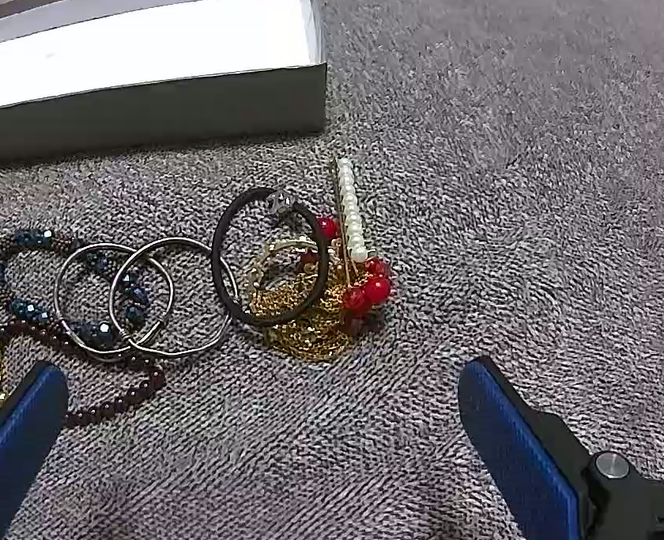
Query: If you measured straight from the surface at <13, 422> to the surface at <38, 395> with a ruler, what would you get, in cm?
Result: 1.3 centimeters
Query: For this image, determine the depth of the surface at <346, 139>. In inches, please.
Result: 8.5 inches
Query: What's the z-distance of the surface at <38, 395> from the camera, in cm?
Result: 9.0 centimeters
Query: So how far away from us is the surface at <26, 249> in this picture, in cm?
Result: 17.6 centimeters
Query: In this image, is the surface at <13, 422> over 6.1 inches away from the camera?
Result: No
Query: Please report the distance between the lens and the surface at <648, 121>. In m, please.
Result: 0.241 meters
